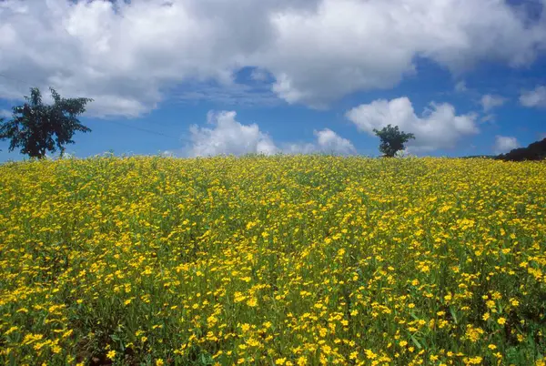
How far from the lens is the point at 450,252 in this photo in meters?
7.37

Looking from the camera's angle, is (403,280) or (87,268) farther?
(87,268)

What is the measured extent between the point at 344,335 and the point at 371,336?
0.40 meters

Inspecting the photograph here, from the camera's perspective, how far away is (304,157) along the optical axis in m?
22.0

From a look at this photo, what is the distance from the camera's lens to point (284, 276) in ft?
24.8

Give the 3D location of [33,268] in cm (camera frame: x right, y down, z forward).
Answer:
(-477, 169, 823)

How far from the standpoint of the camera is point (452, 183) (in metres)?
13.1

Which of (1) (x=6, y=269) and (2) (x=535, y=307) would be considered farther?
(1) (x=6, y=269)

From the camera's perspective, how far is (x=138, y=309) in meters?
6.62

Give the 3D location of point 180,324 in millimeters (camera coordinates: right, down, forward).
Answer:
(-1371, 2100, 6137)

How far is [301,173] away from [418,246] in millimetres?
9151

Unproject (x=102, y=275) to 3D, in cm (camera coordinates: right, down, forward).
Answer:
(-303, 164, 733)

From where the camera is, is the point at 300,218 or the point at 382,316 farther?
the point at 300,218

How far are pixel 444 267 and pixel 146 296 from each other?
4900mm

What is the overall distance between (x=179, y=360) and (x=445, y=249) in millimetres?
5086

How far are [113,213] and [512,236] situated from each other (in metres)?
9.84

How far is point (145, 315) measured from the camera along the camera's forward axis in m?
6.39

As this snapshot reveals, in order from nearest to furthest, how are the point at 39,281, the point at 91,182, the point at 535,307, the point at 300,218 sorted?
the point at 535,307
the point at 39,281
the point at 300,218
the point at 91,182

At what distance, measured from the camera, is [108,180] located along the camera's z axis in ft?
49.7

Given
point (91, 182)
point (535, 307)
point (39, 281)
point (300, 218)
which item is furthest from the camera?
point (91, 182)

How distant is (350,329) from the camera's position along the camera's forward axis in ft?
19.6

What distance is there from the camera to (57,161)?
1973 centimetres

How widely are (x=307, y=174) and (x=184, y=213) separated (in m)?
6.39
